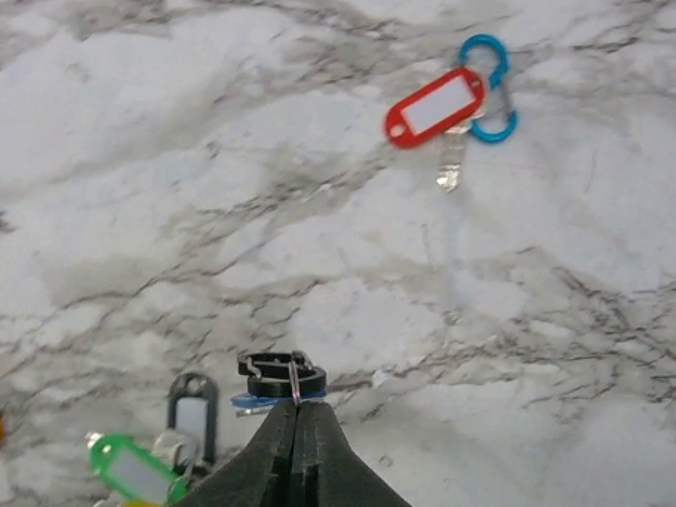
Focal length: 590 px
(1) Should a rope on the blue carabiner be pulled leftwards to centre it in the frame?
(1) yes
(2) no
Solution: 1
(2) Suppose the blue carabiner slid a tiny bit left within the picture. Would its on-screen distance from the green tag seen at (x=125, y=464) grow?
(1) yes
(2) no
Solution: 2
(3) If I flick the green tag seen at (x=125, y=464) sideways toward whichever left-or-right border of the image is farthest, does it go left or right?
(1) left
(2) right
Solution: 2
(4) Suppose the robot wants the red-tagged key seen at (x=448, y=100) dead centre in its view. Should it rotate the camera left or right?
(1) right
(2) left
Solution: 1
(5) To get rid of the red-tagged key seen at (x=448, y=100) with a single half-width crop, which side should I cut away, left or right?
(1) right
(2) left
Solution: 1
